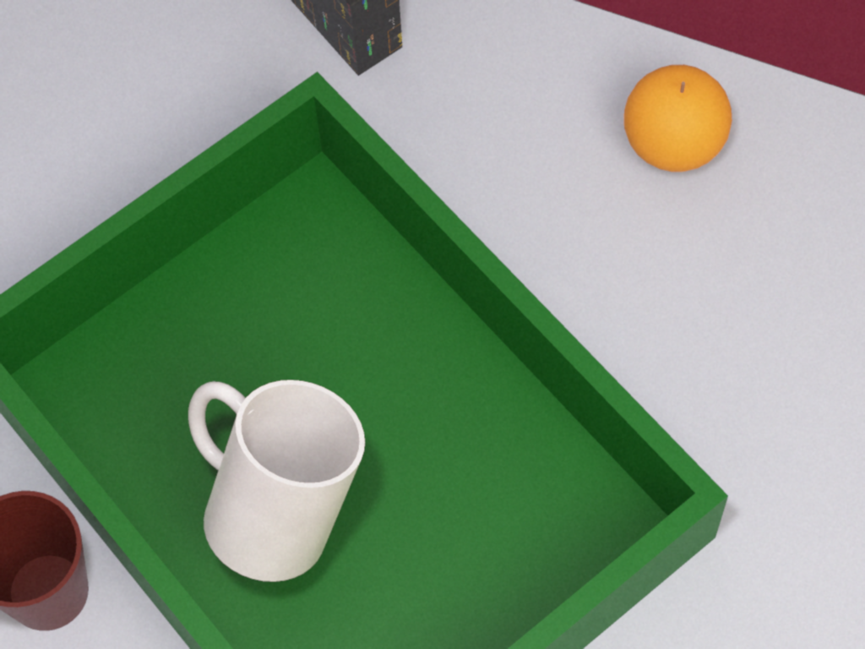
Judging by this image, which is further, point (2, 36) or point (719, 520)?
point (2, 36)

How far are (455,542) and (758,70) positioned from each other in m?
0.42

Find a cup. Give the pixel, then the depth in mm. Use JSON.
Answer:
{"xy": [40, 561], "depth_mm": 1253}

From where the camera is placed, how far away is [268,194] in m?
1.37

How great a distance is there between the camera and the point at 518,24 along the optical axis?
4.684ft

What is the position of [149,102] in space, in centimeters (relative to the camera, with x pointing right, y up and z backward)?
(-20.3, 15.9, -140.7)

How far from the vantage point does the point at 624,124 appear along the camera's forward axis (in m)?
1.35

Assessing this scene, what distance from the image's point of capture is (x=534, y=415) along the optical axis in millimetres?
1290

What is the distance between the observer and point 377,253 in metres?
1.34

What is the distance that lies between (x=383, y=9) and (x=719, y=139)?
9.80 inches

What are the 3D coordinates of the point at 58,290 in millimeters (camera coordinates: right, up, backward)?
(-242, 22, -1275)

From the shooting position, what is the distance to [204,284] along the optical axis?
4.390 feet

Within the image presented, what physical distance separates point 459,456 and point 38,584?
0.28 m

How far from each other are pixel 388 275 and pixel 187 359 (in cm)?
14.7

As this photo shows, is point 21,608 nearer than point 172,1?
Yes

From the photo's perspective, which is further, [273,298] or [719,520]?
[273,298]

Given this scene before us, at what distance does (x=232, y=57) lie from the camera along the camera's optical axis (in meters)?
1.42

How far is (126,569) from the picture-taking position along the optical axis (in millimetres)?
1250
